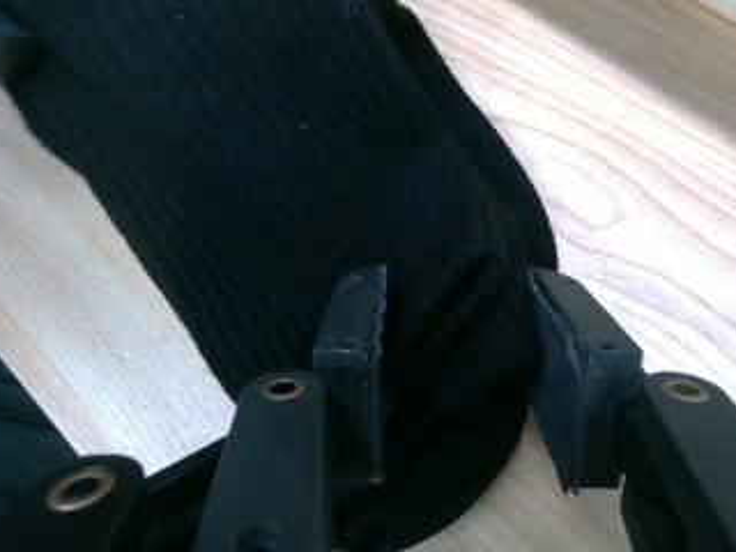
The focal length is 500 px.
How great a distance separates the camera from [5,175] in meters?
0.162

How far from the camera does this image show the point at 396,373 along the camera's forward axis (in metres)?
0.090

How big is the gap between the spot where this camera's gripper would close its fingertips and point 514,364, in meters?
0.028

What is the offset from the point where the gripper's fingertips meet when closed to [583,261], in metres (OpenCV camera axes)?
(0.031, -0.010, 0.002)

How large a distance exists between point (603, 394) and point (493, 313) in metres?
0.026

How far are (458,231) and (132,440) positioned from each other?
0.328 ft

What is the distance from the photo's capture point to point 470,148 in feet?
0.339

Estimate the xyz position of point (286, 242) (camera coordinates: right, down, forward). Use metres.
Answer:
(-0.016, -0.007, 0.100)

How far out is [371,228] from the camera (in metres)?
0.098

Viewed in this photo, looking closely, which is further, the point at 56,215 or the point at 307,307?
the point at 56,215

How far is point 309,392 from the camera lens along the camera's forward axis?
67 millimetres

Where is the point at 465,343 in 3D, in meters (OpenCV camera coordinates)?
(0.018, 0.012, 0.089)

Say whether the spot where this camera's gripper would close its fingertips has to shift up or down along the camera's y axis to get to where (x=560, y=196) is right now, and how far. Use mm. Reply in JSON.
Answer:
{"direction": "up", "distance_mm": 26}

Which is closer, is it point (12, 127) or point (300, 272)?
point (300, 272)

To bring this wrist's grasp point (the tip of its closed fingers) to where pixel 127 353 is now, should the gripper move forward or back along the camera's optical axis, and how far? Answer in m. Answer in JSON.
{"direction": "forward", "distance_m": 0.027}

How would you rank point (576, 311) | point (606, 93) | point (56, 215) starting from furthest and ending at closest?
point (56, 215), point (606, 93), point (576, 311)

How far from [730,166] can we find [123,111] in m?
0.130

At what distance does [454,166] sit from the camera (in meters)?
0.096

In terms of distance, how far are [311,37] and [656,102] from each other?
84mm

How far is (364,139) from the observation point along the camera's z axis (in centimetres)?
9.9

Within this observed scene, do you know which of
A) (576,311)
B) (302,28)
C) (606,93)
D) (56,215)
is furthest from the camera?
(56,215)

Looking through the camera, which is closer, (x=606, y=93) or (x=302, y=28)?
(x=302, y=28)

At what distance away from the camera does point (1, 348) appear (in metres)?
0.149

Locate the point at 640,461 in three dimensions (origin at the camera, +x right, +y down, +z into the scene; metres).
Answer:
(0.035, 0.024, 0.062)

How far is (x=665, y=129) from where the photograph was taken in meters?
0.114
